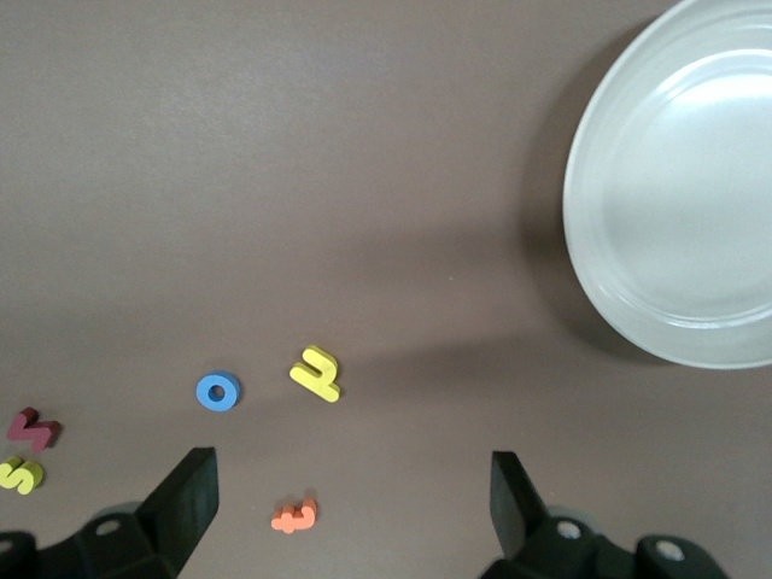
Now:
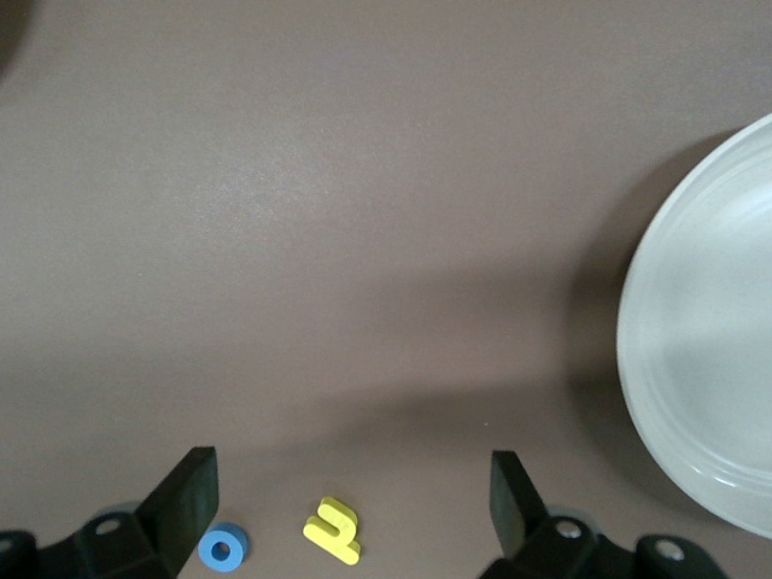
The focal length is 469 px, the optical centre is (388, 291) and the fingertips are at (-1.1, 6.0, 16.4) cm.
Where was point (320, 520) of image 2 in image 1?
[305, 364]
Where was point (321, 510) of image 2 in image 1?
[306, 355]
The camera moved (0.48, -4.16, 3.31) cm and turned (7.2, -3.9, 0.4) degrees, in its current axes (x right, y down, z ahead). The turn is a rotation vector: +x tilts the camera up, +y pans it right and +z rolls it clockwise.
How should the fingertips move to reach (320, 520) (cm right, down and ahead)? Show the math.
In image 1: (305, 364)
Lens distortion: small
Corrected for the turn = (305, 364) rotated by (-7.2, 3.9, -0.4) degrees = (336, 425)
Disparity in y = 425 - 520 = -95 px
Pixels from centre = 425 - 291 = 134 px
Depth = (focal length * move down - pixels from centre * move ahead) / disparity = (469 * (-4.16) - 134 * 3.31) / (-95) = (-1951.04 - 443.54) / (-95) = -2394.58 / (-95) = 25.2 cm
Right of the camera ≈ -3.7 cm
Down from the camera ≈ 12.5 cm
Offset = (right, down, depth) - fingertips = (-3.7, 12.5, 25.2) - (-1.1, 6.0, 16.4) = (-2.6, 6.5, 8.8) cm
Is that point where the fingertips would close? no
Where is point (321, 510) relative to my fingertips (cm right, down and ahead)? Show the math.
In image 1: (306, 355)
Lens distortion: small
Corrected for the turn = (306, 355) rotated by (-7.2, 3.9, -0.4) degrees = (338, 416)
Disparity in y = 416 - 510 = -94 px
Pixels from centre = 416 - 291 = 125 px
Depth = (focal length * move down - pixels from centre * move ahead) / disparity = (469 * (-4.16) - 125 * 3.31) / (-94) = (-1951.04 - 413.75) / (-94) = -2364.79 / (-94) = 25.2 cm
Right of the camera ≈ -3.6 cm
Down from the camera ≈ 11.9 cm
Offset = (right, down, depth) - fingertips = (-3.6, 11.9, 25.2) - (-1.1, 6.0, 16.4) = (-2.5, 5.9, 8.8) cm
Is that point where the fingertips would close? no
